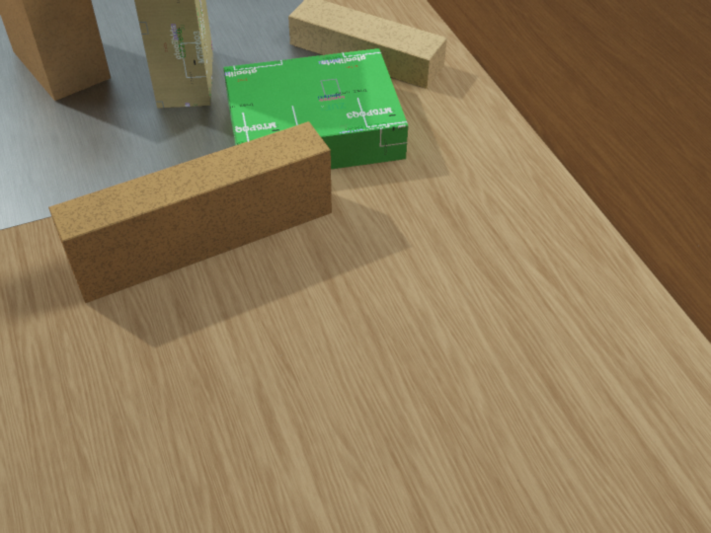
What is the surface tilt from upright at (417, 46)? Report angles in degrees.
90
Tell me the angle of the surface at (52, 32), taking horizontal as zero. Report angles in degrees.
90
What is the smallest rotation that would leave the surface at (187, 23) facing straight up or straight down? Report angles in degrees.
90
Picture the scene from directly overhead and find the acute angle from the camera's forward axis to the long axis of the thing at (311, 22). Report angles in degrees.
63
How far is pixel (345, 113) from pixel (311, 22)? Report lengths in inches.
5.8
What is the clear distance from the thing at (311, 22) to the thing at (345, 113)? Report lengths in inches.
0.5
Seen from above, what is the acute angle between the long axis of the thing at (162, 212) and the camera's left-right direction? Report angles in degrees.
28
